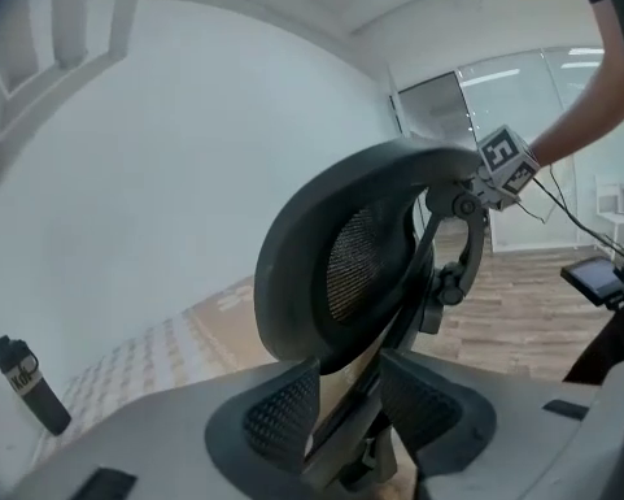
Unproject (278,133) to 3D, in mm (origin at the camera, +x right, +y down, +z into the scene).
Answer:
(-212, -666, 1048)

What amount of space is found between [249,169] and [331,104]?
38.54 inches

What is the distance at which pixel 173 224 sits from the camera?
2.344 feet

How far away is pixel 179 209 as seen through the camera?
0.731 metres

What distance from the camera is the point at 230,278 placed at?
2.777 feet

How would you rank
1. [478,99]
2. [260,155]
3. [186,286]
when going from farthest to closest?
[478,99] > [260,155] > [186,286]

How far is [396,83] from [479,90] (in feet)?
3.428

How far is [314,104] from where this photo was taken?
4.073 feet

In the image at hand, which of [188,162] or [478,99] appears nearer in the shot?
[188,162]

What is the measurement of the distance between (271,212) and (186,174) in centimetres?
42.9

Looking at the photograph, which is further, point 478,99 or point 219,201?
point 478,99

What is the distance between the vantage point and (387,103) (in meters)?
2.085

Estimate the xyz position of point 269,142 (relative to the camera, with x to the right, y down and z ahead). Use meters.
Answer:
(-0.248, -0.584, 1.010)

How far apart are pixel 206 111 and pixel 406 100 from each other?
8.292 ft

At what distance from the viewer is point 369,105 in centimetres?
176.1

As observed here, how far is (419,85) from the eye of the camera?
1857mm

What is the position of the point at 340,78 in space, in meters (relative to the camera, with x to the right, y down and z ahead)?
(0.193, -1.588, 1.471)

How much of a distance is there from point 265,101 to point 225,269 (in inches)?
37.02

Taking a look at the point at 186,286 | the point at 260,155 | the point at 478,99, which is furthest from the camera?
the point at 478,99

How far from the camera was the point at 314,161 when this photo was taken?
122.3 cm

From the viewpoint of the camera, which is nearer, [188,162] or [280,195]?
[188,162]

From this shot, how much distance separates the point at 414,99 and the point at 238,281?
2.910 meters

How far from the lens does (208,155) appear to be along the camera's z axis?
805 mm
